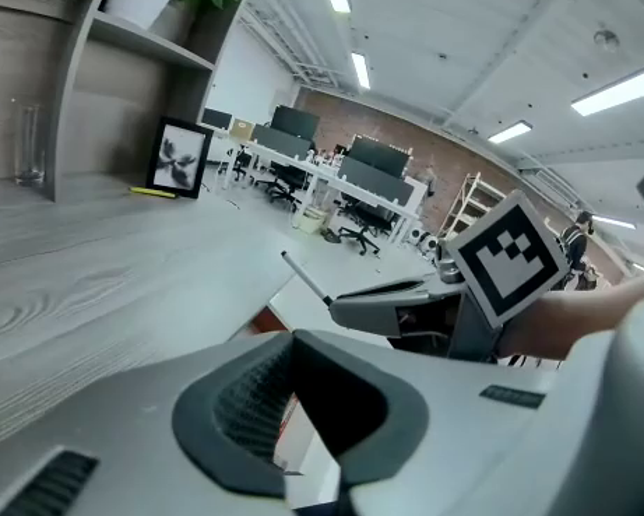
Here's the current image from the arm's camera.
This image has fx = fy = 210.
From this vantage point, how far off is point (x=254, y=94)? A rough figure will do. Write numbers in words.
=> Three hundred twenty-six centimetres.
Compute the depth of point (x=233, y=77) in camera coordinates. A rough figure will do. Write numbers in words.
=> Two hundred sixty-three centimetres.
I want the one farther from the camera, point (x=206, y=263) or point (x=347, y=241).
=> Point (x=347, y=241).
